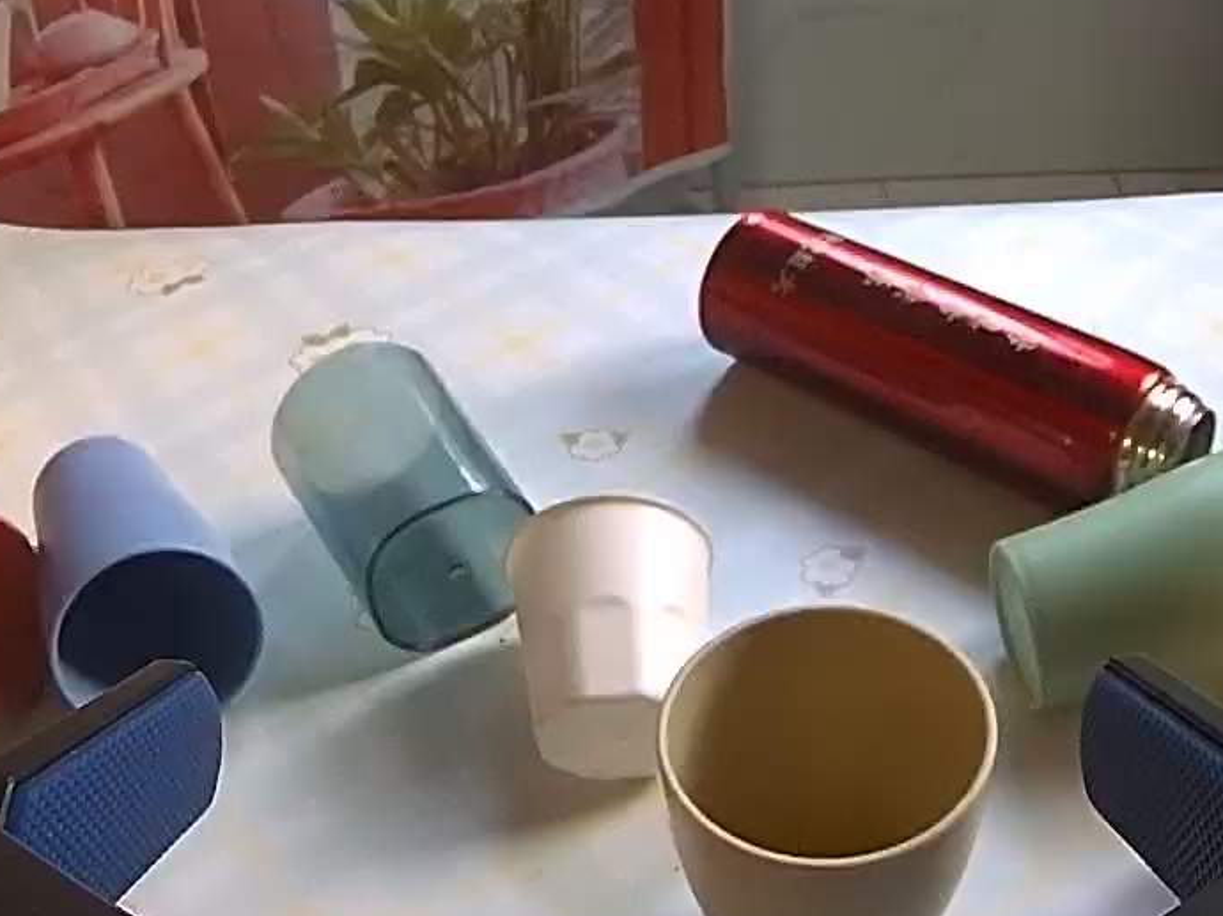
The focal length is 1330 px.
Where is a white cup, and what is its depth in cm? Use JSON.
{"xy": [608, 580], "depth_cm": 37.9}
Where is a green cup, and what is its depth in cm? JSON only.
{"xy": [1209, 573], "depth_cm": 35.4}
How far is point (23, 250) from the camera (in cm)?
70.7
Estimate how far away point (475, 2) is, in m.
1.135
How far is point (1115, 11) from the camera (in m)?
1.503
